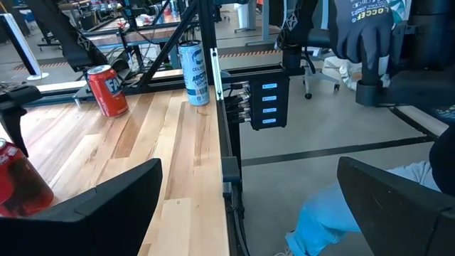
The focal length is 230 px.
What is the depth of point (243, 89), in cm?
77.0
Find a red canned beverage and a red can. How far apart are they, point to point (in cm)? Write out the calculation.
Red canned beverage: pixel (25, 192), depth ≈ 33.9 cm
Red can: pixel (103, 79), depth ≈ 54.6 cm
Difference across the image ≈ 21.4 cm
Depth difference = 54.6 - 33.9 = 20.7 cm
Straight-line distance = sqrt(difference across the image^2 + depth difference^2) = sqrt(21.4^2 + 20.7^2) = 29.8 cm
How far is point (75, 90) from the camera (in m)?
0.751
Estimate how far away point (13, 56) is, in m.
4.122
